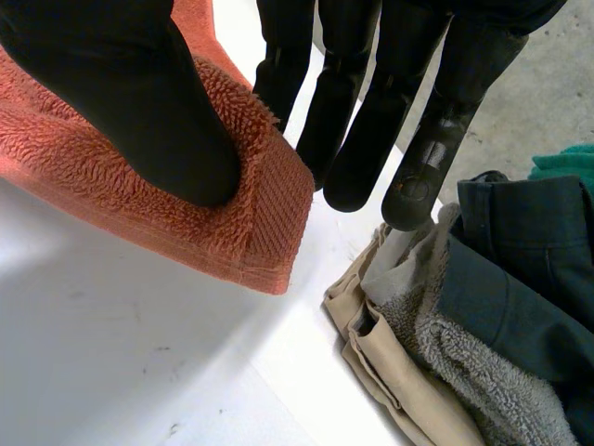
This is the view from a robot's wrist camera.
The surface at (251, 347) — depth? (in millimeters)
205 millimetres
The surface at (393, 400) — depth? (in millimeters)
230 millimetres
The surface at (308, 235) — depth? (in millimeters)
304 millimetres
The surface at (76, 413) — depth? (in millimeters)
137 millimetres
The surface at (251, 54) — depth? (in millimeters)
429 millimetres
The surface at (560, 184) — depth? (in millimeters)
194 millimetres
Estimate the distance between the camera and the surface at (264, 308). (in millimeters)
228 millimetres
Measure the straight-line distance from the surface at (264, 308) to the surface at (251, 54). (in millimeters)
323 millimetres
